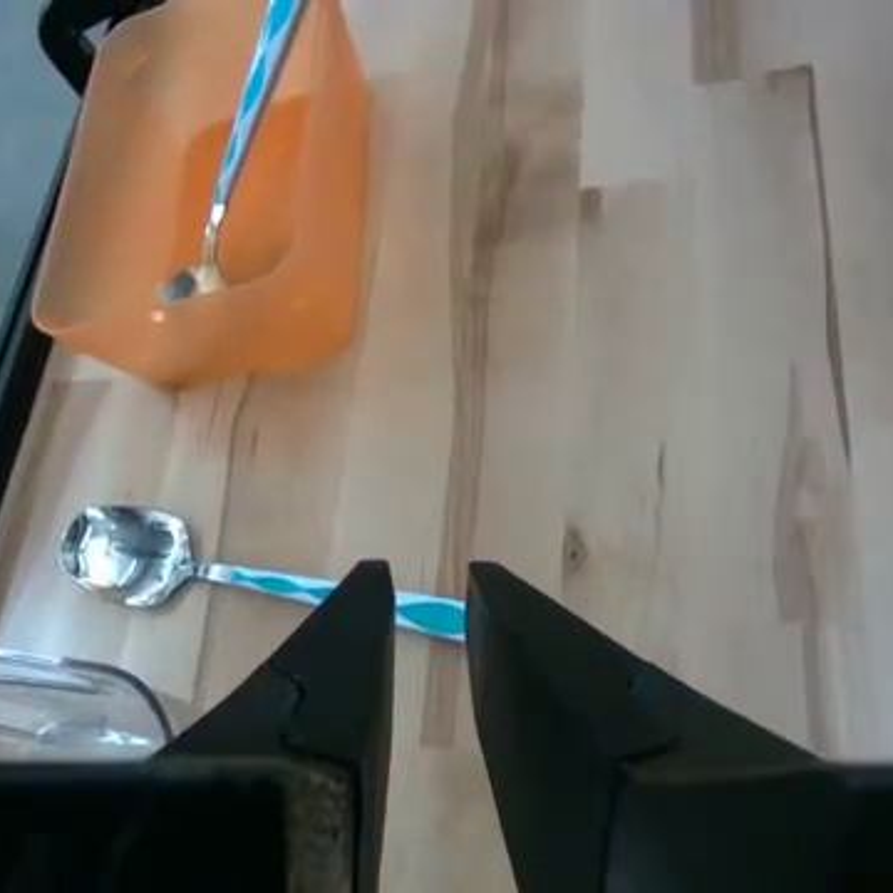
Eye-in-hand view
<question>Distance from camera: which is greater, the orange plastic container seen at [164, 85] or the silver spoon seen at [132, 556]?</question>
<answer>The orange plastic container</answer>
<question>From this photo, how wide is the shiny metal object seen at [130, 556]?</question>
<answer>3.8 cm</answer>
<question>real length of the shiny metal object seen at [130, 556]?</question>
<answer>5.6 cm</answer>
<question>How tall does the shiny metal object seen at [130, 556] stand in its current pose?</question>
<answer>2.5 cm</answer>
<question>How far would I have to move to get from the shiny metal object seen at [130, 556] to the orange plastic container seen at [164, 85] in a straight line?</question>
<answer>25.9 cm</answer>
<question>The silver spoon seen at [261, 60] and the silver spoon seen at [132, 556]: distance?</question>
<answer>22.3 cm</answer>
